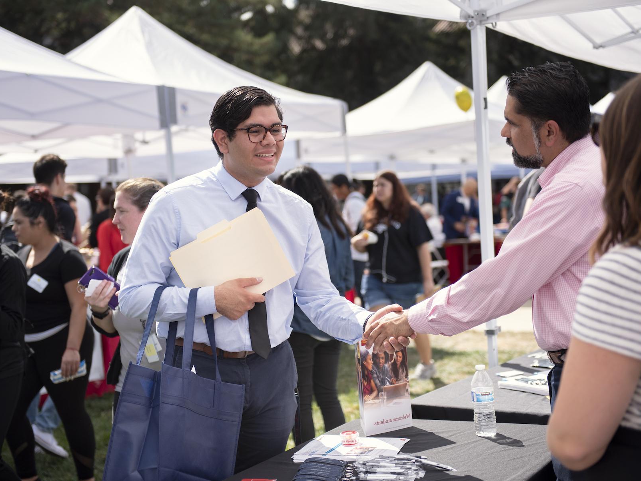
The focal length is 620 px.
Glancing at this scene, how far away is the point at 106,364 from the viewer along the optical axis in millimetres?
5769

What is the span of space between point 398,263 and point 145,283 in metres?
3.84

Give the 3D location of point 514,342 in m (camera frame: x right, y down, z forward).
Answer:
(2.25, 1.18, 7.29)

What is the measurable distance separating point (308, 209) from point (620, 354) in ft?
4.75

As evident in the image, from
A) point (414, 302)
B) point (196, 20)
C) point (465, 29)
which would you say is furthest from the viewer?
point (465, 29)

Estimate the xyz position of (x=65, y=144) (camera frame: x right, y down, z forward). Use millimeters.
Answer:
(-3755, -1410, 9090)

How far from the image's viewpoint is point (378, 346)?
221 cm

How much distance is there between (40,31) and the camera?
1724 centimetres

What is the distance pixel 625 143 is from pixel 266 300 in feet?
4.33

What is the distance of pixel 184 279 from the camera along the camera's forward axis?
201cm

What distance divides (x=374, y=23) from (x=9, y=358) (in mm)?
22113

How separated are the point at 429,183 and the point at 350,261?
3051cm

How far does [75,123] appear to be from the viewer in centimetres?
461

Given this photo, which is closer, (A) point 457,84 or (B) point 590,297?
(B) point 590,297

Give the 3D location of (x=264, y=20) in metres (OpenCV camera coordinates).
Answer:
(-2.09, -8.14, 23.02)

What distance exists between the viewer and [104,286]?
2597 mm

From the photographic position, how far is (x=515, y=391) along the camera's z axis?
2780mm

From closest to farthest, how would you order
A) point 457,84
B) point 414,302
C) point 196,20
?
point 414,302 → point 457,84 → point 196,20

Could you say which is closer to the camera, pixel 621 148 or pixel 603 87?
pixel 621 148

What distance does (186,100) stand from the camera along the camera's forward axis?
207 inches

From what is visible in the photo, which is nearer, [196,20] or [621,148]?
[621,148]

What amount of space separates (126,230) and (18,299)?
699mm

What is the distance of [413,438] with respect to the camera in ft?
7.15
